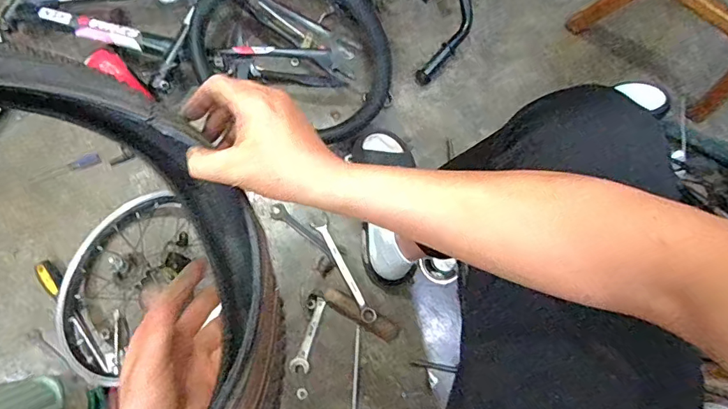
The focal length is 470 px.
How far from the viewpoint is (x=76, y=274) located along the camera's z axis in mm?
751

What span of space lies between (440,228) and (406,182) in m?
0.040

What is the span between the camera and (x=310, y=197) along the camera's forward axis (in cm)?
35.1

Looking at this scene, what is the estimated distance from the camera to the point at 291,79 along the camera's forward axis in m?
0.918

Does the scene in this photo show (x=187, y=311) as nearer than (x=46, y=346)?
Yes

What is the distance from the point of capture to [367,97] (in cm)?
92.5

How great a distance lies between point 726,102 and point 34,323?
1.311m

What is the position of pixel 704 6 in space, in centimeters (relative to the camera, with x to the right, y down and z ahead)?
(55.8, -33.2, 84.2)

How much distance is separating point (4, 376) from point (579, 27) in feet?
4.110

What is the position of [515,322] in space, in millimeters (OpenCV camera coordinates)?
(125, 99, 425)

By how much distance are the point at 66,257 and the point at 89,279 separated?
2.97 inches

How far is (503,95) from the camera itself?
97.1 centimetres

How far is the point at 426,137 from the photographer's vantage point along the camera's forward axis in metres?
0.933

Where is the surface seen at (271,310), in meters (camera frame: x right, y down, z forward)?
(-0.069, 0.078, 0.345)

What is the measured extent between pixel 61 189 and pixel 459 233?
785 millimetres

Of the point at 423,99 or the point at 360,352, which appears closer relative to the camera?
the point at 360,352

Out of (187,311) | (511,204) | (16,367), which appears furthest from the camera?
(16,367)

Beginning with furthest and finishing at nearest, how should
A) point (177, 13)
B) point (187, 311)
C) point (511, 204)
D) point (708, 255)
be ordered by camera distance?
point (177, 13) → point (187, 311) → point (511, 204) → point (708, 255)

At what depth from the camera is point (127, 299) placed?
2.260 ft

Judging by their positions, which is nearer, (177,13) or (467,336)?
(467,336)

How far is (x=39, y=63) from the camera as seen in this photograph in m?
0.336

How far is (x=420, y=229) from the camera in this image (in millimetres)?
346

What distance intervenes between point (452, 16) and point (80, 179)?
816 millimetres
